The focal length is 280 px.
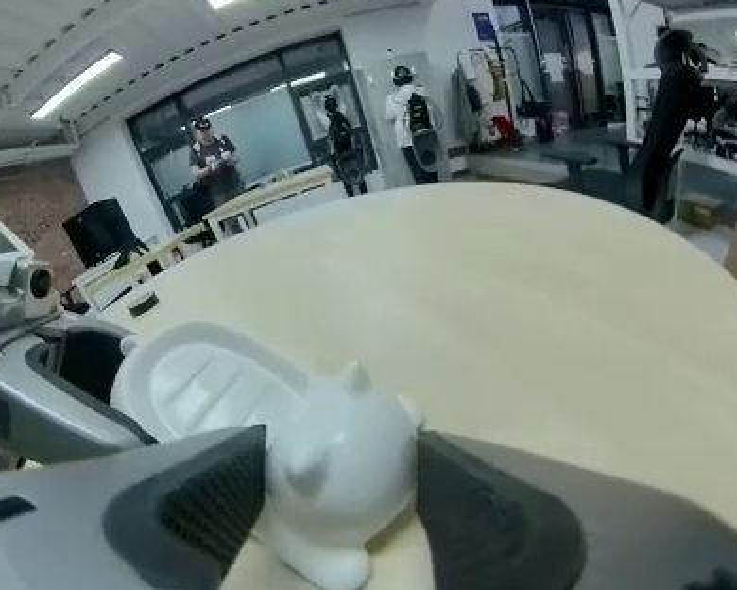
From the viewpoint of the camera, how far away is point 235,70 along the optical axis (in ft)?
10.423

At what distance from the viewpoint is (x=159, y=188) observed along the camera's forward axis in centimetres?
366.3

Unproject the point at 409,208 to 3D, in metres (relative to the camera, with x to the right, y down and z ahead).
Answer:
(0.075, -0.156, 0.505)

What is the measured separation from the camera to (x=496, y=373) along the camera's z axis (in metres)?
0.175

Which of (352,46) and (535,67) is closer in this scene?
(352,46)

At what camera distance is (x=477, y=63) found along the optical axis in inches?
131.91

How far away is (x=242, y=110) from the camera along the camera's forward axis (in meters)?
3.477

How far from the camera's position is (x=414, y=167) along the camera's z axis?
3.249m

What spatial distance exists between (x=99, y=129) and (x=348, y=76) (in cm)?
386.8

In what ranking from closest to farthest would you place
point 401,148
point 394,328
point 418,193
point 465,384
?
1. point 465,384
2. point 394,328
3. point 418,193
4. point 401,148

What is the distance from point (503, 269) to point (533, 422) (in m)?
0.170

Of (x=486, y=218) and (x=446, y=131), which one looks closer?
(x=486, y=218)

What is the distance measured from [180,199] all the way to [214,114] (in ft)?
4.656

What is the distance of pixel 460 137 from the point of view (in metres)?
3.975

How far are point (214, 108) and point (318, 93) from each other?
154.2 cm

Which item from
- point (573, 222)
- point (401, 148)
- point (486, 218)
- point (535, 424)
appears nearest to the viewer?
point (535, 424)

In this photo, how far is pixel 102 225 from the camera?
1898 mm

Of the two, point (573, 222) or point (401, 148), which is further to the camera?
point (401, 148)

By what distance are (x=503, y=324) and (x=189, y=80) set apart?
15.933ft

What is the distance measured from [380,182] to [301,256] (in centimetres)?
418.1

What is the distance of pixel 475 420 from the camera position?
0.497 ft

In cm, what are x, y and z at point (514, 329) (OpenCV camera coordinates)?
(10.9, 2.6, 20.2)

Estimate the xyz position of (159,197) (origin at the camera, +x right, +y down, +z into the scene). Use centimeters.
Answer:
(-325.9, -154.0, 369.5)
